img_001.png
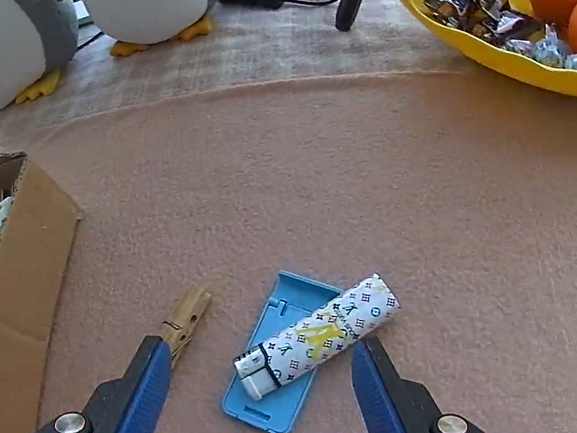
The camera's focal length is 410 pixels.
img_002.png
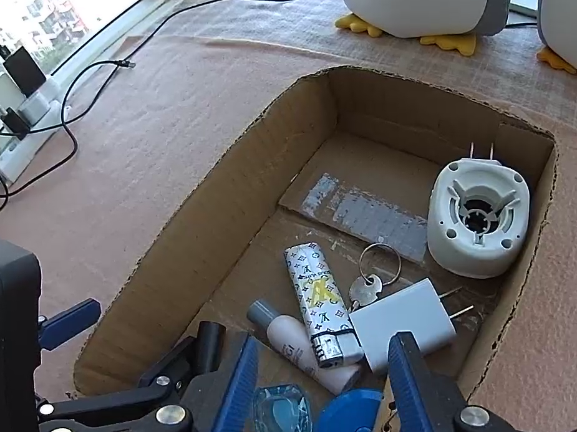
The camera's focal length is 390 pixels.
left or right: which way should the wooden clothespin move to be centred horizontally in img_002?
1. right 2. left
2. left
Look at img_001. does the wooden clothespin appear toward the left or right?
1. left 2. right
1. left
